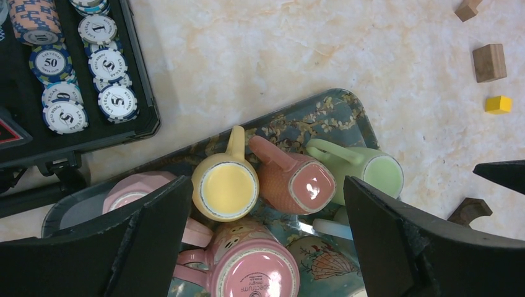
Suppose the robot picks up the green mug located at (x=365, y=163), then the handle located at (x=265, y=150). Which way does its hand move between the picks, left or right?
left
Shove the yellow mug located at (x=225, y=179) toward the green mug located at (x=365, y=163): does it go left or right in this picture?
right
